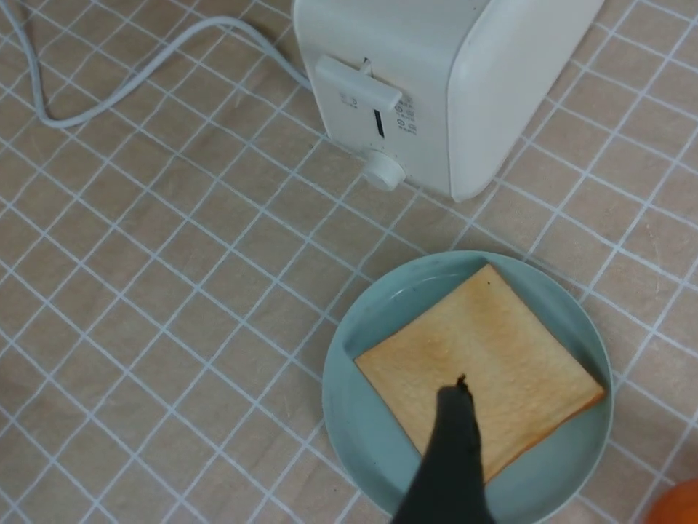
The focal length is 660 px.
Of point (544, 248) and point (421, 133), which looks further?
point (544, 248)

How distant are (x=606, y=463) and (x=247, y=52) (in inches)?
17.45

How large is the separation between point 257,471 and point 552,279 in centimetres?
24.5

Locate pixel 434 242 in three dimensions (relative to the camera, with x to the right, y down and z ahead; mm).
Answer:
(64, -14, 487)

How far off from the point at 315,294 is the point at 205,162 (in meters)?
0.158

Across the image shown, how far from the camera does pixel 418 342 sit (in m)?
0.425

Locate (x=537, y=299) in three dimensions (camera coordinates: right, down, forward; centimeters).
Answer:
(12.9, 2.6, 44.7)

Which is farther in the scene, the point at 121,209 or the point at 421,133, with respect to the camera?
the point at 121,209

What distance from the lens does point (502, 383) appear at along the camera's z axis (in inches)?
15.98

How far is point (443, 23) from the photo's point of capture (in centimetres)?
35.4

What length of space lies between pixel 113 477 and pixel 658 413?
1.220 ft

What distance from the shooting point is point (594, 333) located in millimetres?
424

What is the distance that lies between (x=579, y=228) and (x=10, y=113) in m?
0.514

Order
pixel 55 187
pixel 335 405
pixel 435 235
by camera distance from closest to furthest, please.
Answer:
pixel 335 405, pixel 435 235, pixel 55 187

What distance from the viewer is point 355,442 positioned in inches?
17.34

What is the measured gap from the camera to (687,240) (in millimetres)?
449

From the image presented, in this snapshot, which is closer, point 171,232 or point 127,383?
point 127,383

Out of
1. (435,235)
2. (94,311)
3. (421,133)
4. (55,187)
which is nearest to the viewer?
(421,133)

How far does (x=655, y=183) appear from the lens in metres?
0.470

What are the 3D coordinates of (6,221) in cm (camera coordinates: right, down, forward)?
(-29.1, -3.4, 57.9)

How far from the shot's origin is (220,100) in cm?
58.1

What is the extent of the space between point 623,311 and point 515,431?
0.114m

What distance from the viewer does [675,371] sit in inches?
16.48
